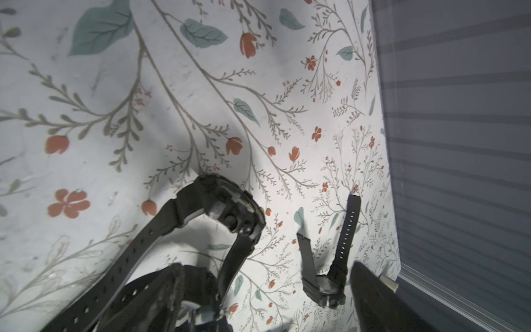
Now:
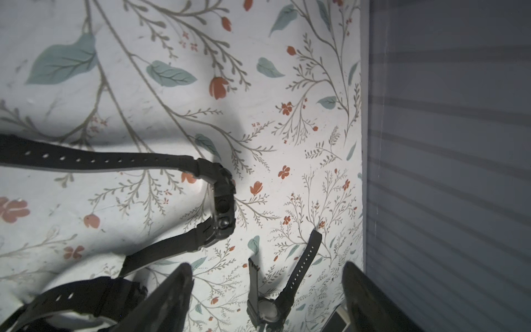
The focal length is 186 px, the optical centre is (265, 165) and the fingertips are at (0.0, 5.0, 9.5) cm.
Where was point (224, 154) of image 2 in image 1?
[262, 119]
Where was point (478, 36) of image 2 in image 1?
out of view
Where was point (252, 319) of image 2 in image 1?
[313, 295]
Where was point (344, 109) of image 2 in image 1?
[360, 60]
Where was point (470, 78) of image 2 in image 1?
out of view
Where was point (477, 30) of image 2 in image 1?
out of view
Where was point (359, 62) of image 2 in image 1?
[368, 6]
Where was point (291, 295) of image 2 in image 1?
[343, 265]
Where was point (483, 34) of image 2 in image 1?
out of view
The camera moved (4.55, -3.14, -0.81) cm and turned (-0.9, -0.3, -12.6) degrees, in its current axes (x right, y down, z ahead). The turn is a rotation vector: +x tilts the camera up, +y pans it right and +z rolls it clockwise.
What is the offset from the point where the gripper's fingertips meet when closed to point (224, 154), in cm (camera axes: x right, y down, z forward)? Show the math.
Same point in image 1: (262, 119)
Lens distortion: small
With the camera's turn undone = (262, 119) rotated by (0.9, 0.3, 12.6) degrees = (273, 116)
Parallax in x = 273 − 224 = 49 px
Pixels from centre = 273 − 265 = 8 px
Depth = (focal length × move right − pixels from centre × move ahead) / parallax = (186 × 4.55 − 8 × (-0.81)) / 49 = (846.3 − (-6.48)) / 49 = 852.78 / 49 = 17.4 cm
Right of the camera = (x − centre x) × depth / focal length = (224 − 265) × 17.4 / 186 = -3.8 cm
Down from the camera = (y − centre y) × depth / focal length = (154 − 165) × 17.4 / 186 = -1.0 cm
From the fingertips = (right, down, depth) − fingertips = (-3.8, -1.0, 17.4) − (0.0, 5.0, 9.5) = (-3.8, -6.0, 7.9) cm
Between the fingers? no
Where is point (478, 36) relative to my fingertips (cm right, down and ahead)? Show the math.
Same point in image 1: out of view, so can't triangulate
Estimated depth ≈ 17.3 cm
Right of the camera ≈ 19.9 cm
Down from the camera ≈ -11.3 cm
From the fingertips = (right, down, depth) − fingertips = (19.9, -11.3, 17.3) − (0.0, 5.0, 9.5) = (19.9, -16.3, 7.8) cm
Between the fingers? no
